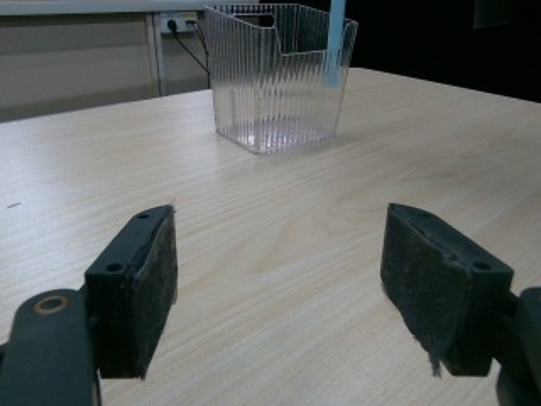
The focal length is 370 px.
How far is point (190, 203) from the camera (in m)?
0.255
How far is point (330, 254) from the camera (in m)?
0.211
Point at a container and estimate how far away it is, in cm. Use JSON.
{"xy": [278, 76], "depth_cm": 29.6}
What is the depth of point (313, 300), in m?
0.180
